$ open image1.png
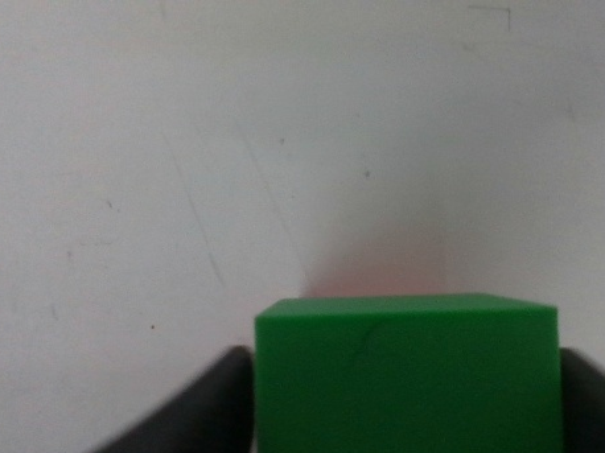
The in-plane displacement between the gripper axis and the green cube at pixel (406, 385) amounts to 0.1 centimeters to the right and 1.1 centimeters up.
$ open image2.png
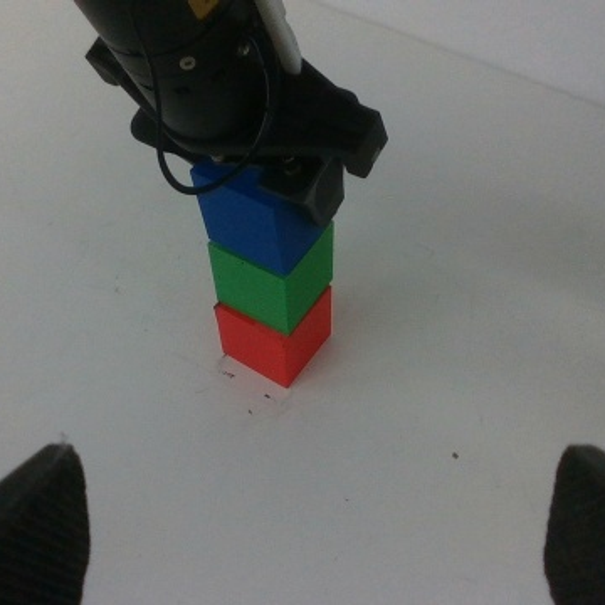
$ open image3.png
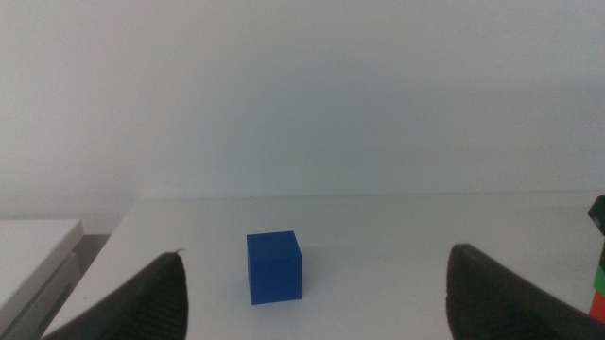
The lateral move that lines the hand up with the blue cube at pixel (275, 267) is 2.9 centimeters to the left.
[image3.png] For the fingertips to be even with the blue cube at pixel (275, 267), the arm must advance 24.8 centimeters.
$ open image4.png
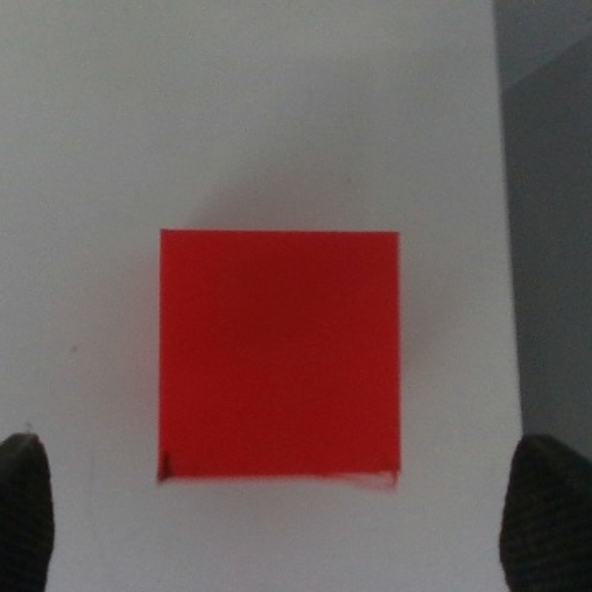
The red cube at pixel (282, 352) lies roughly 4.1 centimeters from the fingertips.
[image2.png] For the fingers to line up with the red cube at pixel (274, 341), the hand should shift 0.9 centimeters to the left.
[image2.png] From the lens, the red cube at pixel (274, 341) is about 43.8 centimeters away.
